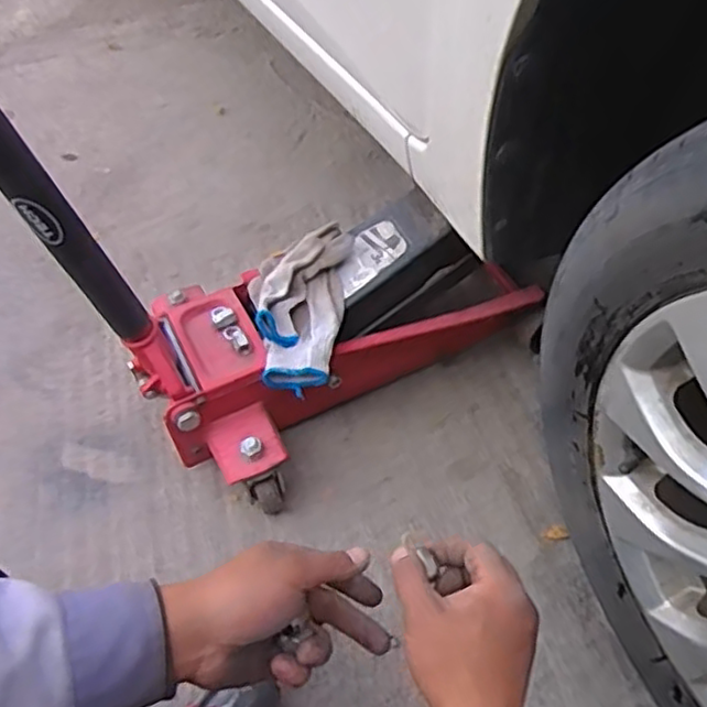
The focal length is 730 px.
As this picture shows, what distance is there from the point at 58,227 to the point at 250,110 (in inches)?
34.29

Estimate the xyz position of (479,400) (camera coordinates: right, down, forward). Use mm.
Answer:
(170, 63, 991)

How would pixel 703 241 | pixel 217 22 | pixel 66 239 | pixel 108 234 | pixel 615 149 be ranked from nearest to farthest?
1. pixel 703 241
2. pixel 615 149
3. pixel 66 239
4. pixel 108 234
5. pixel 217 22

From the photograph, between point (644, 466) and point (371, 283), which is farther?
point (371, 283)

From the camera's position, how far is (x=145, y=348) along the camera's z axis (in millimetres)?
823

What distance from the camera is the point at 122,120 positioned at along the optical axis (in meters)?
1.461

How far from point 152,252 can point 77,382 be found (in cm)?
27.7

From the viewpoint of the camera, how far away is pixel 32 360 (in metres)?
1.076

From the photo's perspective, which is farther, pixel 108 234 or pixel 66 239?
pixel 108 234

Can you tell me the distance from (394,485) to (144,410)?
1.196ft

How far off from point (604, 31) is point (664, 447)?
0.300 m

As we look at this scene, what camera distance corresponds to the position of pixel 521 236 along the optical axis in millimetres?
672

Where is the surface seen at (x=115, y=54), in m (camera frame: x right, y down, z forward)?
(-0.552, -0.691, 1.670)

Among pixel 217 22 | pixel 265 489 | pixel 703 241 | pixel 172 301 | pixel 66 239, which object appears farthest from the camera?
pixel 217 22

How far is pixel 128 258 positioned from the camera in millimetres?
1209

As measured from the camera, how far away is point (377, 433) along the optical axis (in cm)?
96.3

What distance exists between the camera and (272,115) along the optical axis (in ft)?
4.699

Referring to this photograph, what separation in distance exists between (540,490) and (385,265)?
0.330 meters

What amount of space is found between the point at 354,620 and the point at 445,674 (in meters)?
0.094

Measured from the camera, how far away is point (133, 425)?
994 mm

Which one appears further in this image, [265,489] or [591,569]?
[265,489]

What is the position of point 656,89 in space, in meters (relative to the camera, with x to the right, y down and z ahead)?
(0.234, -0.203, 0.565)

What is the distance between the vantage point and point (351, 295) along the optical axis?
883 mm
